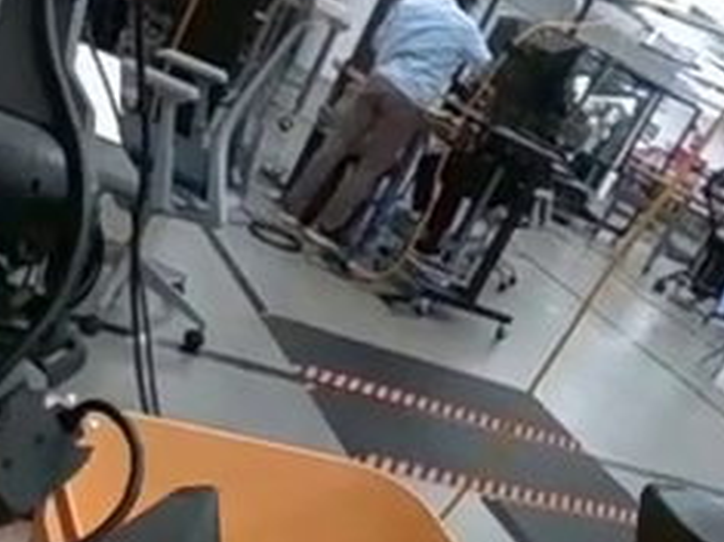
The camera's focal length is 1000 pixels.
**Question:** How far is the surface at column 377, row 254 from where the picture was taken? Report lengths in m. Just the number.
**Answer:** 5.32

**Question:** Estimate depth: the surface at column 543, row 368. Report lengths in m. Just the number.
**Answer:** 5.28

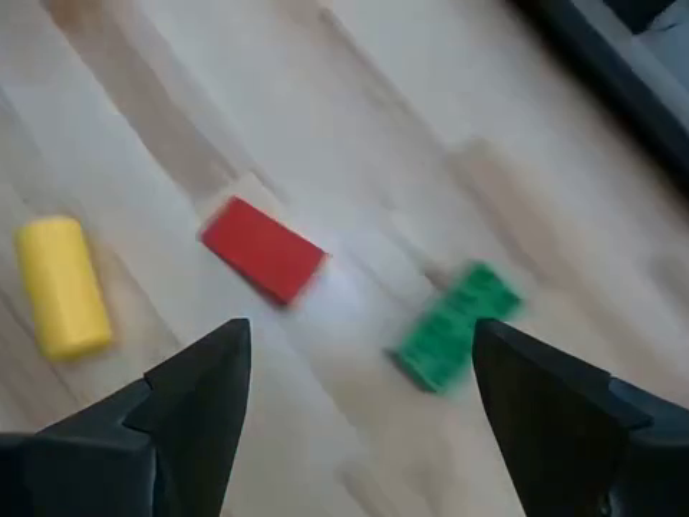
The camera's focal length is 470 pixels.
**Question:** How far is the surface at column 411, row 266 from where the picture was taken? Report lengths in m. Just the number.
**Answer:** 0.25

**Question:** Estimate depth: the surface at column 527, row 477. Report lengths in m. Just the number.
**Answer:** 0.08

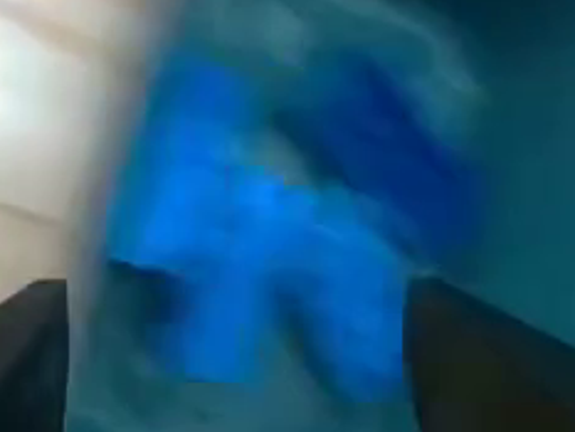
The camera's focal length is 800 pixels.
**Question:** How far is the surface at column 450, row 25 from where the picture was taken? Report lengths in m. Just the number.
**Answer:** 0.28

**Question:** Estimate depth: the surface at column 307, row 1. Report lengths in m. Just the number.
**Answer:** 0.27

